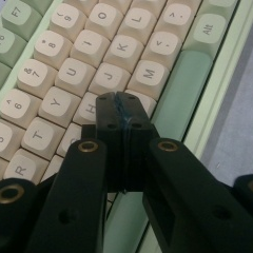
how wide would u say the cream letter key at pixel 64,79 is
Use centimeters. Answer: About 1.7 centimeters.
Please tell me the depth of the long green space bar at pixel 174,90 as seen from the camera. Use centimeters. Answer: About 11.4 centimeters.
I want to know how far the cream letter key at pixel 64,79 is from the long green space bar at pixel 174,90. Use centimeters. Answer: About 5.7 centimeters.
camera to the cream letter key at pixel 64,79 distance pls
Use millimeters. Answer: About 121 millimeters.
